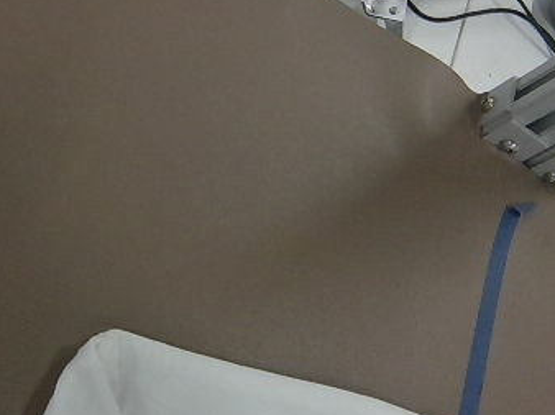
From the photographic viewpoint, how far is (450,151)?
0.422 meters

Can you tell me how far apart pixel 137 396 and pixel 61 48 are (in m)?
0.151

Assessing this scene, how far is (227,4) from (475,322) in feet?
0.650

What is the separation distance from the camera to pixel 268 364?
1.060 feet

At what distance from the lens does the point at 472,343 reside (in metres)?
0.384

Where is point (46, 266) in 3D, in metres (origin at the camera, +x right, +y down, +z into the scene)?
(-0.088, 0.023, 0.287)

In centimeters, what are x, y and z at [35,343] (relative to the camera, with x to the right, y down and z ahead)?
(-8.8, 5.0, 27.6)

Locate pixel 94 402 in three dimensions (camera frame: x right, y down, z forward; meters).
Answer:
(-0.066, 0.071, 0.276)

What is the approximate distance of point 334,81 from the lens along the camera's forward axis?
399 millimetres

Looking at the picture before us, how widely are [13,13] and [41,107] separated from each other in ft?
0.151

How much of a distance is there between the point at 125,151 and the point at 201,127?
41mm

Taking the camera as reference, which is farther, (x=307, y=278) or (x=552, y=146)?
(x=552, y=146)

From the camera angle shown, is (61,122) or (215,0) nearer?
(61,122)

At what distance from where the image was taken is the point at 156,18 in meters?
0.355

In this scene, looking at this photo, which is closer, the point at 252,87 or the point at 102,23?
the point at 102,23

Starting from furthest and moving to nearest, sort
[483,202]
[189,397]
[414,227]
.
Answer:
1. [483,202]
2. [414,227]
3. [189,397]

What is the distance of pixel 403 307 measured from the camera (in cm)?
37.0

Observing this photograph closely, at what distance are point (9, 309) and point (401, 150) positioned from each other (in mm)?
219

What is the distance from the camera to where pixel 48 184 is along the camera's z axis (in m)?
0.299

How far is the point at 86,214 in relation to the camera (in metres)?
0.303

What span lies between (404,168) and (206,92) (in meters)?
0.114

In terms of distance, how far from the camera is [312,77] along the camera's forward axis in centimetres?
39.3

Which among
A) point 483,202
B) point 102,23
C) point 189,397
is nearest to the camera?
point 189,397
